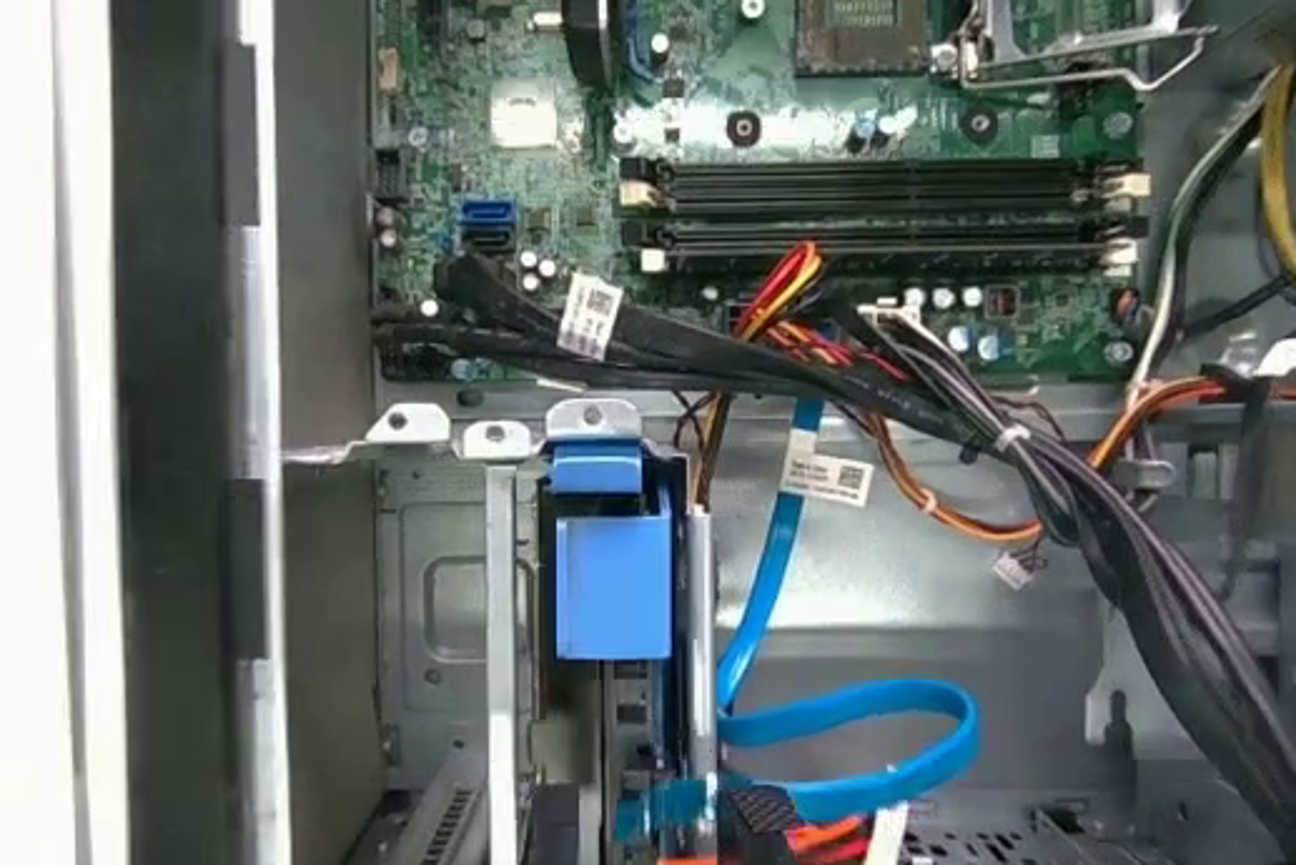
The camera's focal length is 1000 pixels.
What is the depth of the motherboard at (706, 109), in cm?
31.9
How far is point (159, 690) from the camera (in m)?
0.17
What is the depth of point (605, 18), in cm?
25.7
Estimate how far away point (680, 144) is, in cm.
32.0
